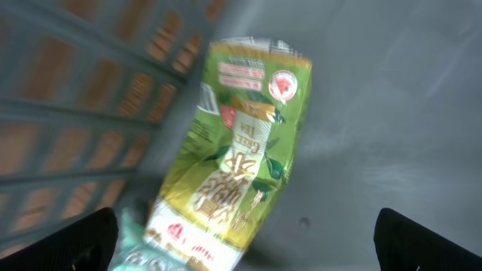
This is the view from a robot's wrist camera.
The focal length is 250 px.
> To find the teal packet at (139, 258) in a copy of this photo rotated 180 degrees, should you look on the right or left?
right
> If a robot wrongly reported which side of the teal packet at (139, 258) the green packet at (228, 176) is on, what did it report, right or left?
left
